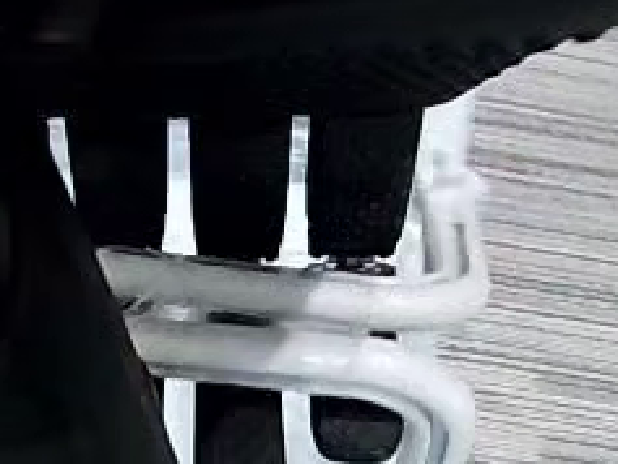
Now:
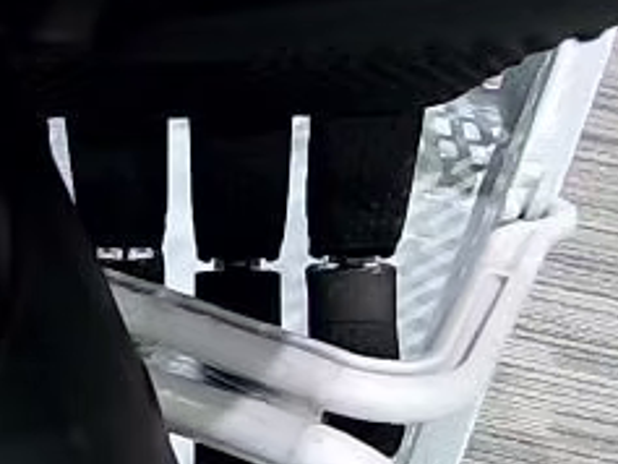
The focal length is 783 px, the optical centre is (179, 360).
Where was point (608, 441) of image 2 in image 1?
[595, 463]
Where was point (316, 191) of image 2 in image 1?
on the gripper
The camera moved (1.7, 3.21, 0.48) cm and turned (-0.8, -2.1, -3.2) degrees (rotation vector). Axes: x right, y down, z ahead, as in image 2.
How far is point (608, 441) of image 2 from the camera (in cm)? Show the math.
Match in image 1: (595, 463)
Lens distortion: small
Without the rotation = (595, 463) rotated by (0.8, 2.1, 3.2) degrees = (625, 478)
Parallax in y = 478 − 441 = 37 px
Pixels from centre = 478 − 360 = 118 px
Depth = (focal length × move down − pixels from centre × move ahead) / parallax = (783 × 3.21 − 118 × 0.48) / 37 = (2513.43 − 56.64) / 37 = 2456.79 / 37 = 66.4 cm
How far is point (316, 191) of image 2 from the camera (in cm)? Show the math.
Match in image 1: it moves with the camera, so can't triangulate
Depth by eye ≈ 12.4 cm
